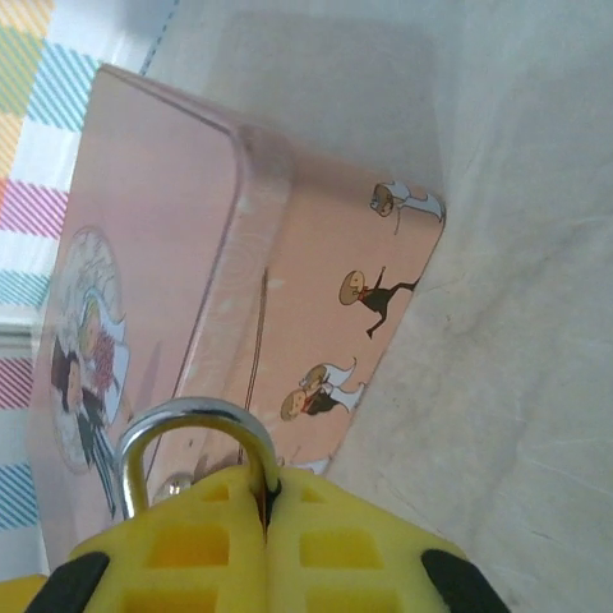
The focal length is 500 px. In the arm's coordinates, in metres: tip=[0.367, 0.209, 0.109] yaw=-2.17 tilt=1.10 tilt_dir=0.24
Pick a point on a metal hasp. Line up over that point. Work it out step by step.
Metal hasp: pixel (212, 414)
Where the gripper would land: (534, 458)
Offset right in the image ≈ 0.010 m (measured parallel to the ground, though from here the point appears left of the landing spot)
Offset up in the image ≈ 0.016 m
Image right, in the arm's axes = (cos(yaw), sin(yaw)) = (cos(-2.17), sin(-2.17)) = (-0.564, -0.826)
Image up, in the arm's axes = (-sin(yaw), cos(yaw)) = (0.826, -0.564)
Move = offset right × image right + offset up × image up = 0.010 × (-0.564, -0.826) + 0.016 × (0.826, -0.564) = (0.008, -0.017) m
Goal = tip + move = (0.367, 0.209) + (0.008, -0.017) = (0.375, 0.192) m
Distance to move = √(0.008² + (-0.017)²) = 0.019 m
Lined up before moving (within 0.02 m)? 0.019 < 0.02, so yes
